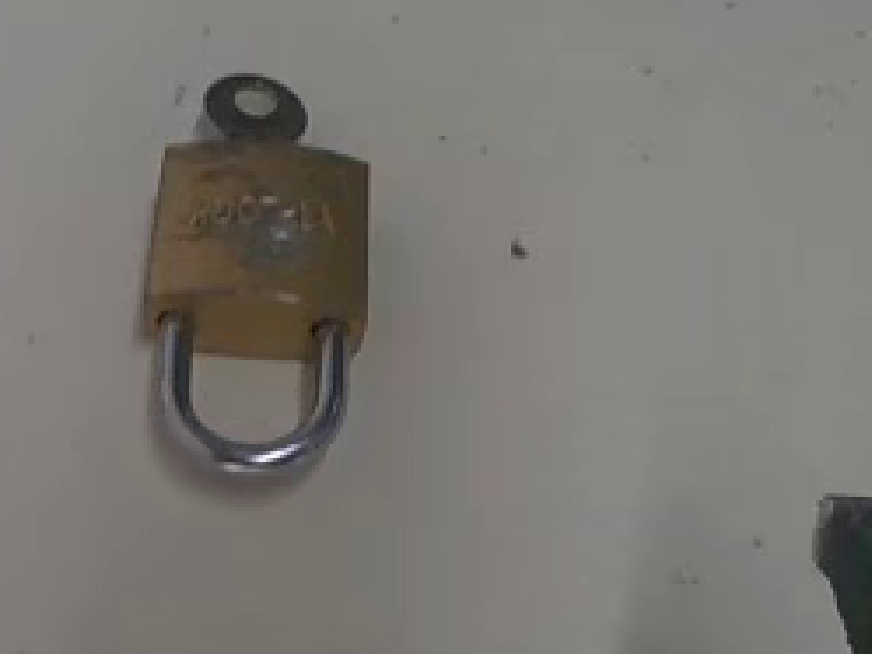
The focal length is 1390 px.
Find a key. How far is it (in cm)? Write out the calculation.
Location: (250, 110)
Opposite edges: (204, 108), (306, 108)
Size in pixels = 306 - 204 = 102 px
Physical size ≈ 1.2 cm
Depth = focal length · physical size / size in pixels = 1390 · 1.2 / 102 = 16.4 cm
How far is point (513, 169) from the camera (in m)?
0.17
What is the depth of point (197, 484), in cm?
14.3
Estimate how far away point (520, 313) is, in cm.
15.6
